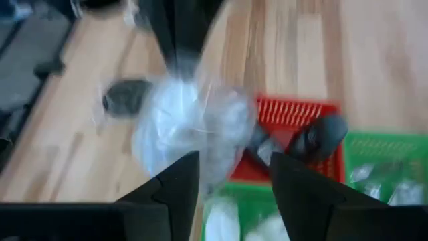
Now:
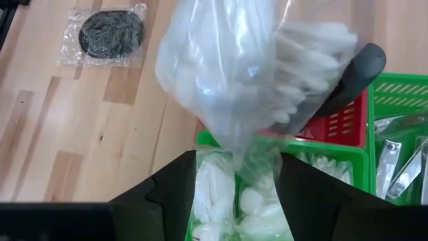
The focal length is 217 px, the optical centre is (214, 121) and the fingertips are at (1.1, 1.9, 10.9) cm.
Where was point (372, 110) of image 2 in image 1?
[348, 160]
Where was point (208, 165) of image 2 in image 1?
[218, 212]
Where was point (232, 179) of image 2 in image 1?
[237, 223]
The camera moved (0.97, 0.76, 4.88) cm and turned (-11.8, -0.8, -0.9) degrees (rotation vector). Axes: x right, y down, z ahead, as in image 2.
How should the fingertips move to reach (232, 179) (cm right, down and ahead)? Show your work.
Same point in image 1: (237, 223)
Lens distortion: small
With the camera's turn undone = (237, 223) rotated by (11.8, 0.8, 0.9) degrees = (237, 173)
Shift in y = 173 - 179 = -6 px, too small to triangulate
Depth by eye ~ 19.0 cm
Right of the camera = (x - centre x) * depth / focal length = (232 - 214) * 19.0 / 217 = 1.6 cm
Down from the camera = (y - centre y) * depth / focal length = (179 - 121) * 19.0 / 217 = 5.1 cm
From the fingertips = (right, down, depth) - fingertips = (1.6, 5.1, 19.0) - (1.1, 1.9, 10.9) = (0.5, 3.2, 8.1) cm
Is that point where the fingertips would close? no
